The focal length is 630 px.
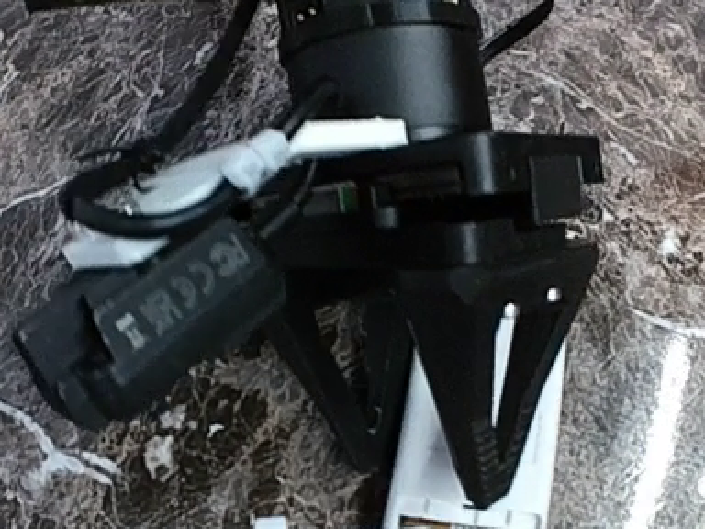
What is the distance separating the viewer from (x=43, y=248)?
24.7 cm

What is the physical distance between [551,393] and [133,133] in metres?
0.209

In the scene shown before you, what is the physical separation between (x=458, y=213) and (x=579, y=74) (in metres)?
0.190

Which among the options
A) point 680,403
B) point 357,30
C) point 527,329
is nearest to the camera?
point 357,30

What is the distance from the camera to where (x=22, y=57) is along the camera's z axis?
29.7 cm

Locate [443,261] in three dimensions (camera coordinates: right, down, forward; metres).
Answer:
(0.020, -0.001, 0.136)

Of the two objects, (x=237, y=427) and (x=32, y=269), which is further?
(x=32, y=269)

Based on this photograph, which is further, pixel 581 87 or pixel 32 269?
pixel 581 87

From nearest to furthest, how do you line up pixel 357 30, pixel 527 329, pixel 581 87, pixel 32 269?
pixel 357 30
pixel 527 329
pixel 32 269
pixel 581 87

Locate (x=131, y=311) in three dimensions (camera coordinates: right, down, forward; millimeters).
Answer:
(-39, 8, 106)

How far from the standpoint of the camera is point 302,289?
0.188 meters

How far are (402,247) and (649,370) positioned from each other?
143 millimetres

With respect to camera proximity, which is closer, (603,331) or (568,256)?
(568,256)

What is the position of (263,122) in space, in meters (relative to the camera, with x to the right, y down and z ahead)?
(-0.039, -0.064, 0.274)

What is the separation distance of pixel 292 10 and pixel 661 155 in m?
0.195

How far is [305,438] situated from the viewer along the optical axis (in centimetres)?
21.7

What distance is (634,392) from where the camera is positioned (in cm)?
22.5

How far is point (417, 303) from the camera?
143 mm

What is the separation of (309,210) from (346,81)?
0.113 feet

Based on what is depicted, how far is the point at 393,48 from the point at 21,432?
192mm

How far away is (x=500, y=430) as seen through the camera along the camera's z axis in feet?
0.569

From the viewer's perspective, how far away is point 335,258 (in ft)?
0.518

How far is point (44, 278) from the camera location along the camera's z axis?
24.1cm
